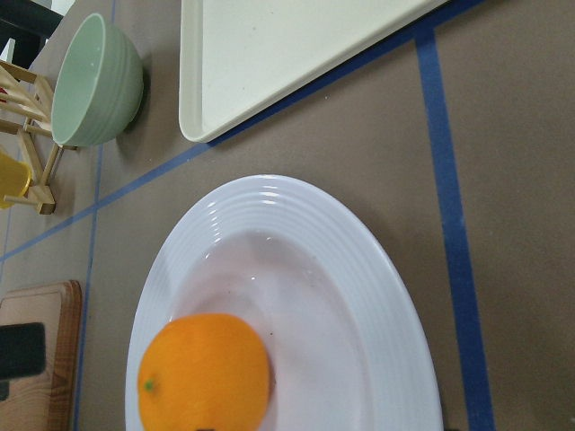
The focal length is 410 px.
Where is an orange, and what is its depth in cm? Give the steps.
Pixel: (204, 368)
Endpoints: (139, 372), (269, 372)
Size in the image = 269 - 139 = 130 px
Physical size: about 6.7 cm
Depth = focal length * physical size / size in the image = 410 * 6.7 / 130 = 21.1 cm
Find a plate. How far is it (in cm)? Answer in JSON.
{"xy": [268, 251], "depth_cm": 22.7}
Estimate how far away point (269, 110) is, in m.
0.28
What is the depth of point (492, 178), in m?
0.17
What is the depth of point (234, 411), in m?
0.20
